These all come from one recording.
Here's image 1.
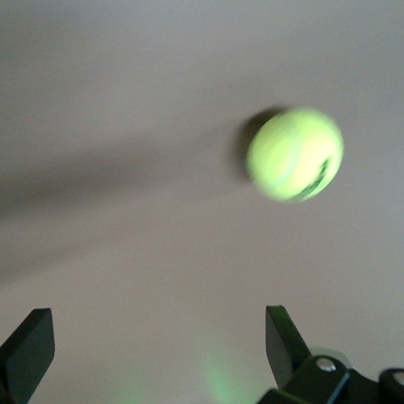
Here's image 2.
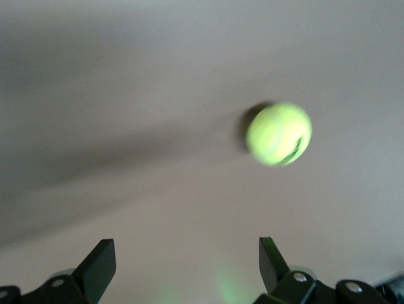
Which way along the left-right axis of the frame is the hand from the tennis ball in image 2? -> left
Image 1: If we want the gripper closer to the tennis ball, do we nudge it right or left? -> right
